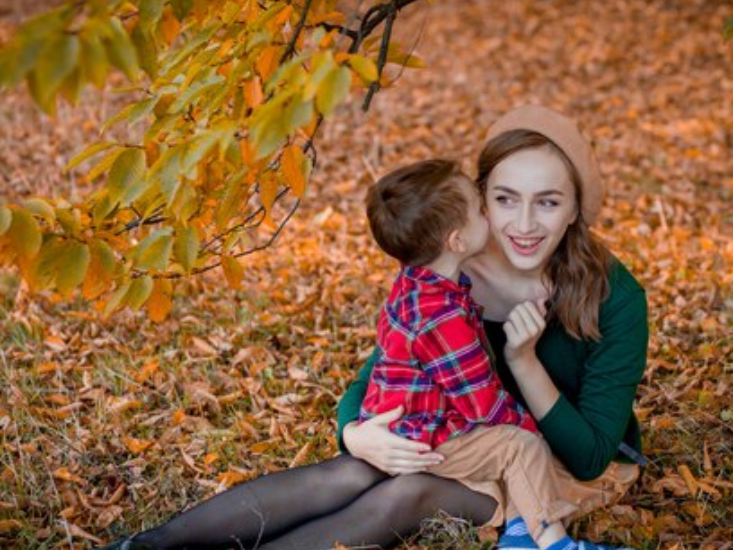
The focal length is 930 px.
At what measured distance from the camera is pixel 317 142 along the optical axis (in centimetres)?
803

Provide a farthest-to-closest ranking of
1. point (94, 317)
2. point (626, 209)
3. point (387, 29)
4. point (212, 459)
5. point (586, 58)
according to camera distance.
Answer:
point (586, 58) → point (626, 209) → point (94, 317) → point (212, 459) → point (387, 29)

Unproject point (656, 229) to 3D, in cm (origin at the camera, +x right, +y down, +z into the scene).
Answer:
(196, -31, 616)

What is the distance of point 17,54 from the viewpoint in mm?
1808

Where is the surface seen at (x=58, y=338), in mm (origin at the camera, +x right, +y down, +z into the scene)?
(-1565, 324, 4822)

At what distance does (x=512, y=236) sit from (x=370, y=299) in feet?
6.94

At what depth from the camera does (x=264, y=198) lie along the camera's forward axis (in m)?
2.75

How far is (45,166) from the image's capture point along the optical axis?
7180 mm

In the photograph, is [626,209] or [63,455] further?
[626,209]

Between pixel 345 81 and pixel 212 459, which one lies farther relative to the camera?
pixel 212 459

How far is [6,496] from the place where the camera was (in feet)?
12.1

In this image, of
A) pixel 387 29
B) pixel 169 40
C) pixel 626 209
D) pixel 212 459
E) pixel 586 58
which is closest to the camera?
pixel 169 40

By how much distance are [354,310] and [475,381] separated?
2148 mm

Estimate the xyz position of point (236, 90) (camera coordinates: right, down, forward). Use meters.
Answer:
(-0.37, -0.52, 2.64)

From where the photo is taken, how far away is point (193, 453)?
4.01m

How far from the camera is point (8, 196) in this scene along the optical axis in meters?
6.67

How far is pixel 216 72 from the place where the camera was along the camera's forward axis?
2711 mm

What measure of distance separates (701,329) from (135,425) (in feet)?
9.48

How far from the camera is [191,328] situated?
197 inches

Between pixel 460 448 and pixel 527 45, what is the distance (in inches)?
306

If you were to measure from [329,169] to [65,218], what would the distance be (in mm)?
4777

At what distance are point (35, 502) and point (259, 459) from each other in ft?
2.90
